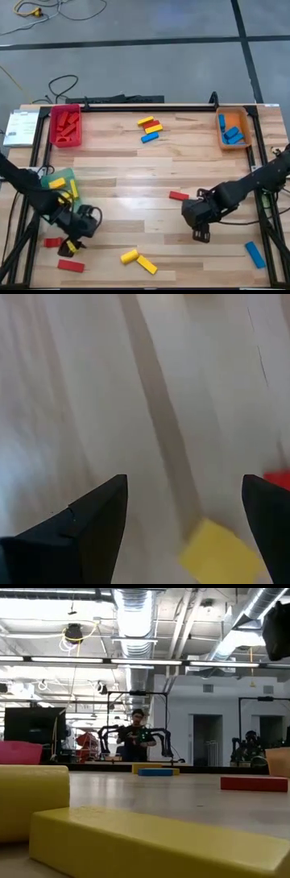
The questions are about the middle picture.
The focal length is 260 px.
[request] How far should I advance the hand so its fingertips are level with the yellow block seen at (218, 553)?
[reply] Moving straight along its axis, the tool tip reaches the level of the yellow block seen at (218, 553) after 0.7 cm.
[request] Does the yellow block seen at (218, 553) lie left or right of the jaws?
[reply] In the photo, the yellow block seen at (218, 553) is found to the right of the gripper.
